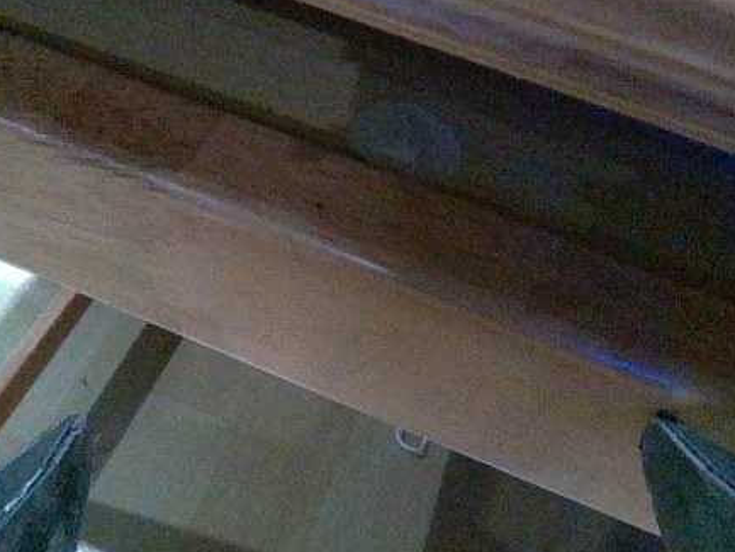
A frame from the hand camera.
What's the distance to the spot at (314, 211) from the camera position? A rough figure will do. Estimated at 10 centimeters.
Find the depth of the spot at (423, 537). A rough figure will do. 73 centimeters.
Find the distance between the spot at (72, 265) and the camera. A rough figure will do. The depth is 12 centimeters.
